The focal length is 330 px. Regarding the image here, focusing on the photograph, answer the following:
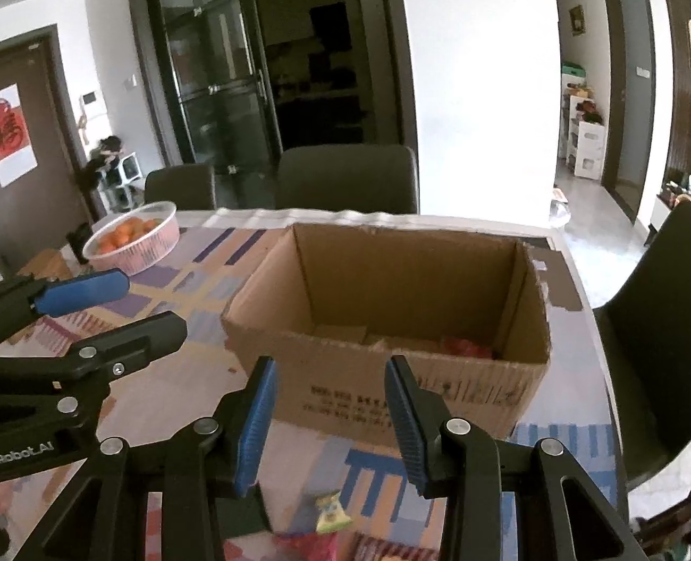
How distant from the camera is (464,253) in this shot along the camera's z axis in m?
0.286

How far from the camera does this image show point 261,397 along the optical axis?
0.301 ft

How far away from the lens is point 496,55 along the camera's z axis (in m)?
0.904

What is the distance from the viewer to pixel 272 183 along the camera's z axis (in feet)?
5.735

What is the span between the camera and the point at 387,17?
98.2 centimetres

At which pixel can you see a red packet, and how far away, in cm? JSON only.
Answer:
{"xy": [465, 347], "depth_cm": 31.5}

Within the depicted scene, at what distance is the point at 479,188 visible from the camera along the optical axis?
1.262 metres

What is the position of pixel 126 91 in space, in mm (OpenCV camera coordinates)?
(-1389, -1216, 1493)

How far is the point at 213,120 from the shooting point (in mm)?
1618

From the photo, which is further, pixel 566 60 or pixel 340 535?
pixel 566 60

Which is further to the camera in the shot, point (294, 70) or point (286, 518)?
point (294, 70)

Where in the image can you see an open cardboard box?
[380, 389]

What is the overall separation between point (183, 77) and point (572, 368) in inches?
83.19

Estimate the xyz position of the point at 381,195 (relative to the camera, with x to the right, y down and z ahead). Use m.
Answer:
(0.085, -0.198, 0.747)

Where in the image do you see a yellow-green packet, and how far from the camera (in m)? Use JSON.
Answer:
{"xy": [330, 511], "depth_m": 0.217}

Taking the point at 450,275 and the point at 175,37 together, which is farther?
the point at 175,37

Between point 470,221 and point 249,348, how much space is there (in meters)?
0.513

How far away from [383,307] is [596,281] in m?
1.733

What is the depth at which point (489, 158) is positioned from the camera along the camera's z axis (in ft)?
3.842

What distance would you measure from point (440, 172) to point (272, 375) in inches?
52.74
